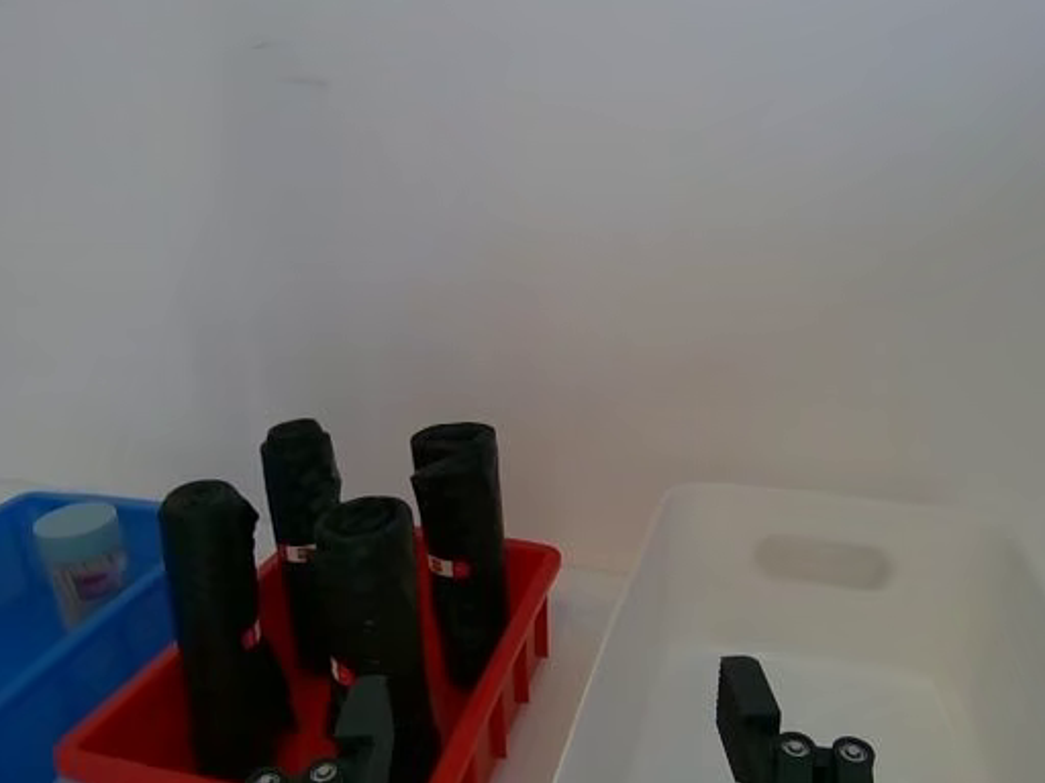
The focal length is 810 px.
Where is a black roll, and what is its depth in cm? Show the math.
Pixel: (454, 455)
Edge pixels: (429, 558), (502, 552)
Size in the image = sqrt((502 - 429)**2 + (558 - 552)**2) = 73 px
True size ~ 4.1 cm
Depth = focal length * true size / size in the image = 810 * 4.1 / 73 = 45.5 cm
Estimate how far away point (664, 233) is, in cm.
50.9
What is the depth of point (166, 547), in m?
0.364
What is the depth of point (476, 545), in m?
0.444
